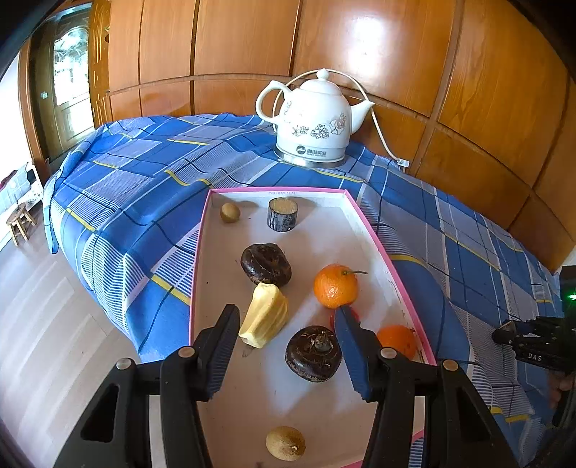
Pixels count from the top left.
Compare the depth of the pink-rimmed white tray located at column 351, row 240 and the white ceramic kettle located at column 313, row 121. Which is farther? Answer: Farther: the white ceramic kettle
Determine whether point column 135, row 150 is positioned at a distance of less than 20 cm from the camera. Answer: Nope
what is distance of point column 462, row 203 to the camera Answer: 43.6 cm.
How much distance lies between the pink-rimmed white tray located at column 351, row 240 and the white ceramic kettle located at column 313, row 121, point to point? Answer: Straight line: 23.0 cm.
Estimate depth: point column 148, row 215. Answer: 25.5 cm, roughly.
